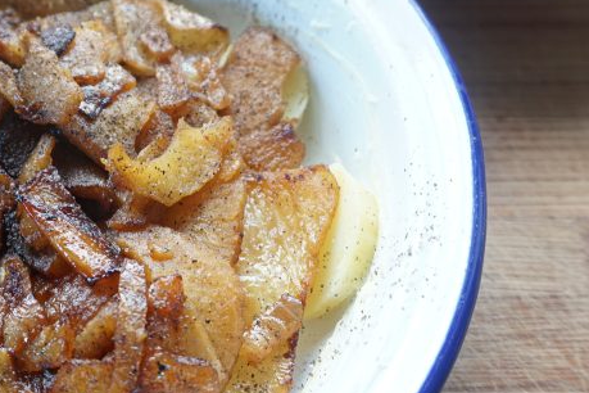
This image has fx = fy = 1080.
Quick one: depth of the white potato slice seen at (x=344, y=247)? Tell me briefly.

Maybe 0.183 m.

